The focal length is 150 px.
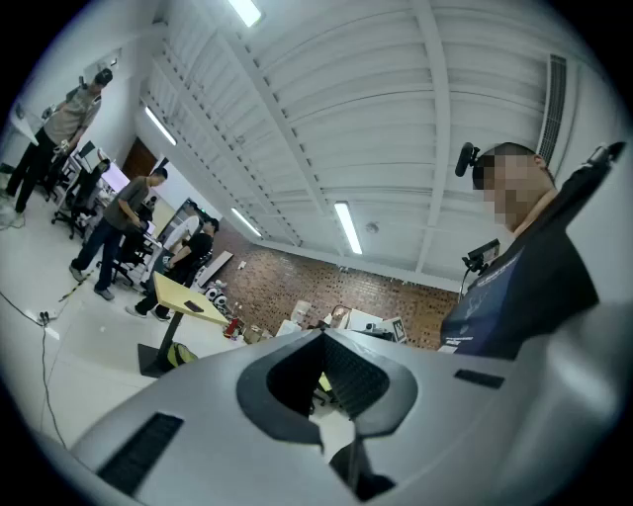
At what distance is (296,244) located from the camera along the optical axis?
4.478m

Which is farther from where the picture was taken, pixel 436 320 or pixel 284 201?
pixel 284 201

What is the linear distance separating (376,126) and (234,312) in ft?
16.845

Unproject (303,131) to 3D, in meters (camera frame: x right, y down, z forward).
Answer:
(-0.244, -1.594, 1.628)

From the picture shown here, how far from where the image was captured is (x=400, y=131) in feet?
3.875

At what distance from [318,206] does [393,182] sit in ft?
4.127

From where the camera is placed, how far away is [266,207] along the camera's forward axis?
3.387 metres

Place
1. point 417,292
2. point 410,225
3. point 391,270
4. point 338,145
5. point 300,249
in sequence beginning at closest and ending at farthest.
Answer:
point 338,145 → point 410,225 → point 417,292 → point 391,270 → point 300,249

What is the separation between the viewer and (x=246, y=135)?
1956 millimetres

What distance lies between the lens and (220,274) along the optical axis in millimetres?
5273

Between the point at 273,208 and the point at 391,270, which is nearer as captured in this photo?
the point at 391,270

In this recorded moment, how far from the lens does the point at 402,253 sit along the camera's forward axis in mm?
2814

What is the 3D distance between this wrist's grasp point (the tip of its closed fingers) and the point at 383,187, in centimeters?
216.2

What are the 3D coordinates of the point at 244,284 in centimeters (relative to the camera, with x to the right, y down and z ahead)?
(-246.0, 98.2, 441.5)

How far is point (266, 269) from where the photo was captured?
4451 millimetres

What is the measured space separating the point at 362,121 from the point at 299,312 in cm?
328.5

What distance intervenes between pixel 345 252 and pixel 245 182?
109.89 inches

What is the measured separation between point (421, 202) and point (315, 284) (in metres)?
2.718

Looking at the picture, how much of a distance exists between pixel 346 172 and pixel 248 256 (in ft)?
15.297

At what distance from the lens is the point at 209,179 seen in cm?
345.5

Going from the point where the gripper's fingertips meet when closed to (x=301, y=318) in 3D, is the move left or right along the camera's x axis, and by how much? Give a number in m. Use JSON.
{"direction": "left", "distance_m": 0.438}

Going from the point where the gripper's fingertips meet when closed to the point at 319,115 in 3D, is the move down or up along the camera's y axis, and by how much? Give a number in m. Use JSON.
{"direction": "up", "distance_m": 1.652}

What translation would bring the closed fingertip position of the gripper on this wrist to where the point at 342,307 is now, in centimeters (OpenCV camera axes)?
(35.6, 89.8, 239.7)

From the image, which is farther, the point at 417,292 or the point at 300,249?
the point at 300,249

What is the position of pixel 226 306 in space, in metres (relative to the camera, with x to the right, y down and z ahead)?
(-3.000, 1.695, 4.122)

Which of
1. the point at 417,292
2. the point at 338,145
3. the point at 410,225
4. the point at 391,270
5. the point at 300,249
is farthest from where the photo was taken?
the point at 300,249

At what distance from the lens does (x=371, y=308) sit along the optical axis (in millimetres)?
2703
